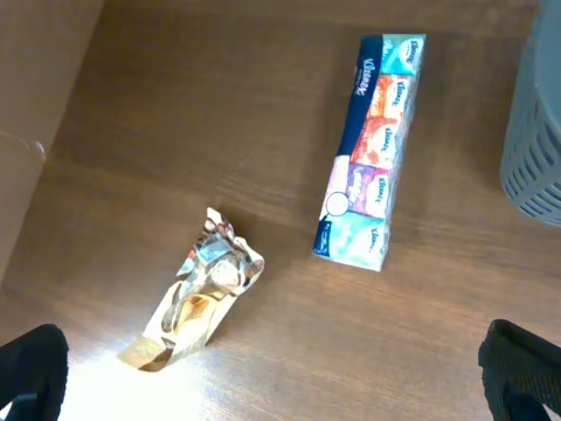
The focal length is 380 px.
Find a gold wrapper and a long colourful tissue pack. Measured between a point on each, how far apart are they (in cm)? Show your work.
Gold wrapper: pixel (222, 267), depth: about 43.9 cm
Long colourful tissue pack: pixel (352, 239), depth: about 39.7 cm
Difference in the image plane: about 14.7 cm
Depth difference = 43.9 - 39.7 = 4.2 cm
Total distance = sqrt(difference in the image plane^2 + depth difference^2) = sqrt(14.7^2 + 4.2^2) = 15.3 cm
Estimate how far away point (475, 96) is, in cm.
45.5
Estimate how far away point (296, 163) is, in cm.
49.7
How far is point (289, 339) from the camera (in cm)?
45.4
